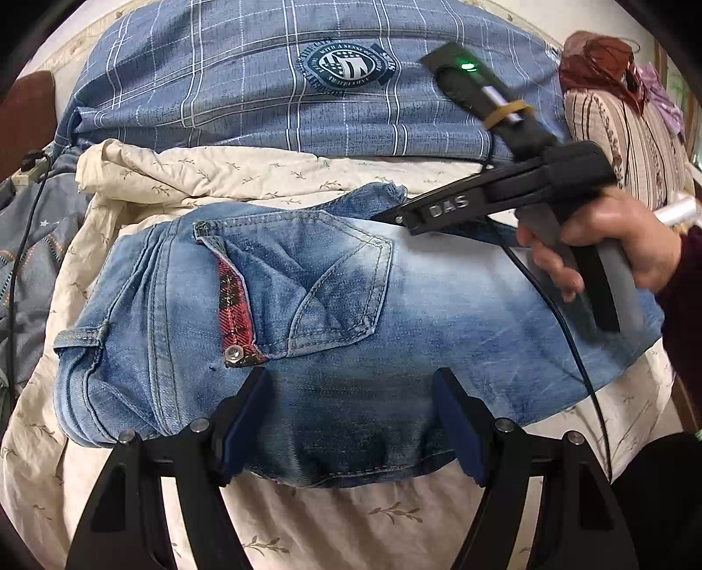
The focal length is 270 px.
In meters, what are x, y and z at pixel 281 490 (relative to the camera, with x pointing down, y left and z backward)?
(0.096, 0.034, -0.108)

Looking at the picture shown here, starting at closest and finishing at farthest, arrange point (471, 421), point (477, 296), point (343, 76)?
point (471, 421) < point (477, 296) < point (343, 76)

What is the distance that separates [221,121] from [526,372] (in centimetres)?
44.0

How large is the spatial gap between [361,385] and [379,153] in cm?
35.8

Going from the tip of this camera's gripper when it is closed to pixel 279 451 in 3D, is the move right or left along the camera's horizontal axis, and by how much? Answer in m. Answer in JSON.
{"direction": "left", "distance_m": 0.029}

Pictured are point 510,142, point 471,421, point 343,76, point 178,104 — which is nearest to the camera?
point 471,421

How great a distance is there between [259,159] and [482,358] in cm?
36.8

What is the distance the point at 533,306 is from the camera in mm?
155

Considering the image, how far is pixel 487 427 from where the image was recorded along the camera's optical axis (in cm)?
7.1

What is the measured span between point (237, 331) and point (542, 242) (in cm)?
18.3

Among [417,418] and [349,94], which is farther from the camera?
[349,94]

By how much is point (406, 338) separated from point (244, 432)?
93 millimetres

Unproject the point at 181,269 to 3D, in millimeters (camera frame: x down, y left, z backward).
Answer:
(-20, 103, -141)

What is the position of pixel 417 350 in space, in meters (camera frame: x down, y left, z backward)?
(0.026, -0.035, -0.136)

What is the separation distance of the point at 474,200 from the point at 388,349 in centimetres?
8.8

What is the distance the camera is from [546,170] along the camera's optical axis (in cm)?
8.6

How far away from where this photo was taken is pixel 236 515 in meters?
0.10

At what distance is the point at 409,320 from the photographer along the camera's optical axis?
0.14 meters

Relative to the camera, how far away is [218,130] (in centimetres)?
29.5

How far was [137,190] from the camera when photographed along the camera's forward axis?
224 millimetres

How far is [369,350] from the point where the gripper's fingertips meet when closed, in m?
0.01

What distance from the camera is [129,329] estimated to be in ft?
0.36

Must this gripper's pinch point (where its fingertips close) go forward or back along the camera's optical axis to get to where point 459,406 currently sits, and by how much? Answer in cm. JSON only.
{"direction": "back", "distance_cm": 4.6}

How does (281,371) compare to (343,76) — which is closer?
(281,371)

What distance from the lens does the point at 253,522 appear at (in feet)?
0.31

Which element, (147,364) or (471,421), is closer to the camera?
(471,421)

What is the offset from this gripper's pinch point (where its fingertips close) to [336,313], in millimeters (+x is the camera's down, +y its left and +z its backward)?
(-28, 7, -10)
